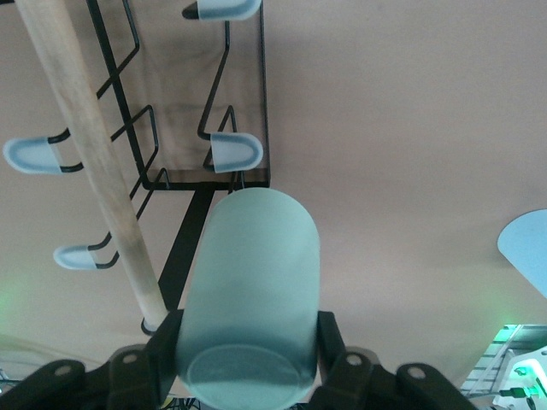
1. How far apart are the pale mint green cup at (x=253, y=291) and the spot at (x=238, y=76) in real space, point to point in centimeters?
21.4
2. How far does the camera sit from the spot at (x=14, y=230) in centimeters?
39.3
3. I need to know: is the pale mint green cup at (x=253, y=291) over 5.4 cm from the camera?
yep
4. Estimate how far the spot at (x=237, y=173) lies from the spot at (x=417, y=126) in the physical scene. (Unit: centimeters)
17.9
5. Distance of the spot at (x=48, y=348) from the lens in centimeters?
55.2
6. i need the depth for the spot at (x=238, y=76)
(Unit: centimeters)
28.3
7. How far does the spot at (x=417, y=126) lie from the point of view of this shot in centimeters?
30.7
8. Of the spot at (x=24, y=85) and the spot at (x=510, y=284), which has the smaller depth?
spot at (x=24, y=85)
